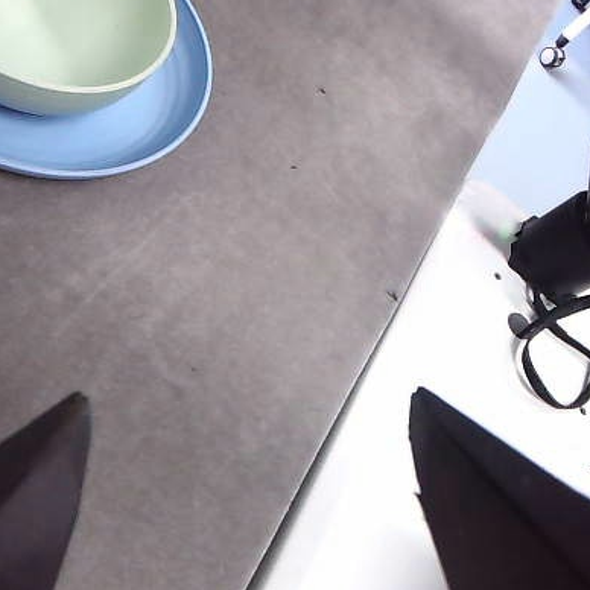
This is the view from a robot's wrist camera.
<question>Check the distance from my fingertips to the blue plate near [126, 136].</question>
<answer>30.2 cm</answer>
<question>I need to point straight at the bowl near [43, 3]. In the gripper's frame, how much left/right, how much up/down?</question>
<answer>left: 12.7 cm, then up: 6.1 cm</answer>
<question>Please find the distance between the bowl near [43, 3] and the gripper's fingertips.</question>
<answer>36.8 cm</answer>
